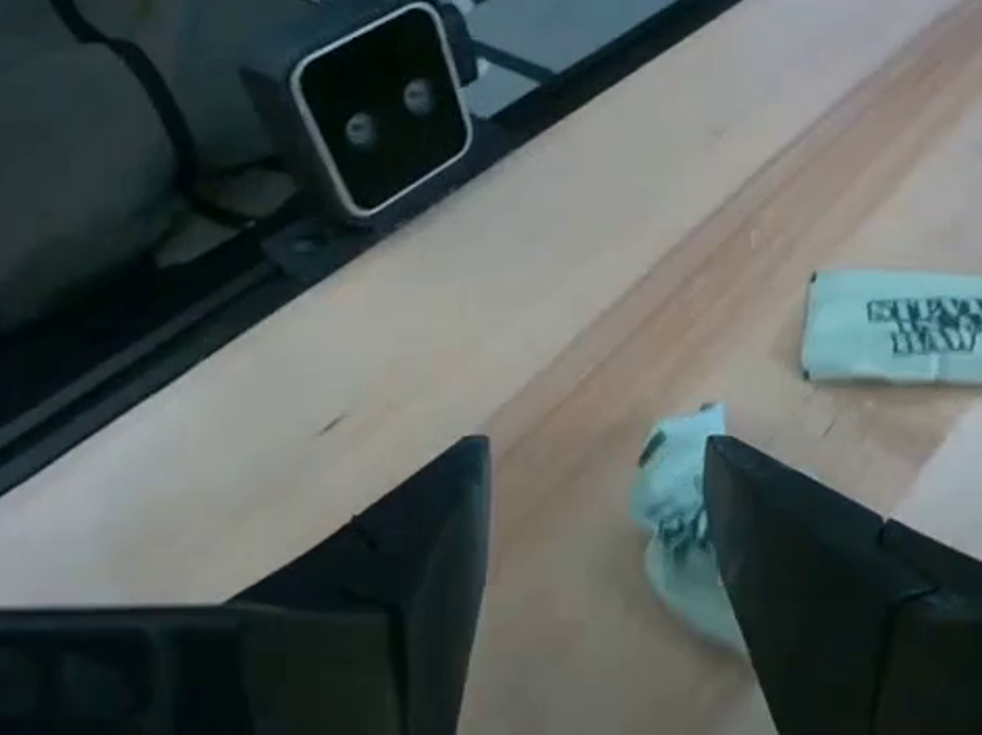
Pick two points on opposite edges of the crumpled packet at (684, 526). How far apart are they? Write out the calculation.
Physical span ≈ 3.6 cm
Opposite edges: (675, 416), (692, 625)
Span in the image = sqrt((692 - 675)^2 + (625 - 416)^2) = 210 px
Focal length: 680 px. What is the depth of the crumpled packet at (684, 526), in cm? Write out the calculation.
Distance = focal length * physical span / span in the image = 680 * 3.6 / 210 = 11.7 cm
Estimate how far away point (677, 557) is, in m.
0.115
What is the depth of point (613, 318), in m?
0.160
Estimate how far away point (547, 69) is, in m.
0.232
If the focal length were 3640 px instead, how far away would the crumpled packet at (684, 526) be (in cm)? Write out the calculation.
Distance = focal length * physical span / span in the image = 3640 * 3.6 / 210 = 62.4 cm
